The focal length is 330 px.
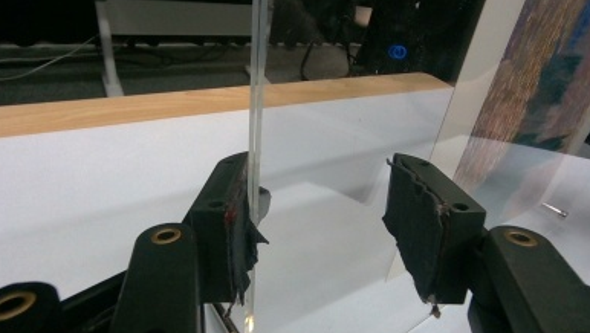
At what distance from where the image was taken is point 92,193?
0.766ft

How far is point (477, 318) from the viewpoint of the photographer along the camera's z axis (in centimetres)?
6.9

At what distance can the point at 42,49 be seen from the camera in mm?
1737

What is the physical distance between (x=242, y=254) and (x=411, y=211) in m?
0.04

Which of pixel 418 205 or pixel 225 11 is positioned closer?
pixel 418 205

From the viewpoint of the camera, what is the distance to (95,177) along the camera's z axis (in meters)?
0.25

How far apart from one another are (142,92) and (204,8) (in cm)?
53.0

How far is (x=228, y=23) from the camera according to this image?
5.900 ft

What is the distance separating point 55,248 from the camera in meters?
0.20

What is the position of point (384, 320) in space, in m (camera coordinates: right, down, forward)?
(0.054, 0.093, 0.199)

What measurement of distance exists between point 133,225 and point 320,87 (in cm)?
18.6

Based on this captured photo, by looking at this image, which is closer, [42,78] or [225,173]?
[225,173]

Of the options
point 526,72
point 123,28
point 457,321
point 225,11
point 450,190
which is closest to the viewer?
point 450,190

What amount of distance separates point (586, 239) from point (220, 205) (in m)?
0.37

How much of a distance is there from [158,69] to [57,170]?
178.3 centimetres

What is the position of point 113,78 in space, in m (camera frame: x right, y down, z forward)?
(-0.843, -0.409, 1.532)

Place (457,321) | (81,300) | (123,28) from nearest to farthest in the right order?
(81,300)
(457,321)
(123,28)

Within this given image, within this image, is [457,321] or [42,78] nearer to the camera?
[457,321]

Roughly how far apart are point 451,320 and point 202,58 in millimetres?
2128

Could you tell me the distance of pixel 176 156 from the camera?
28.4 centimetres

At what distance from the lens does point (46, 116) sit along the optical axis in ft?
1.06

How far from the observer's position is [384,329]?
19.5 cm

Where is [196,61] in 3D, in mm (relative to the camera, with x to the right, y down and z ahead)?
(-604, -641, 2028)
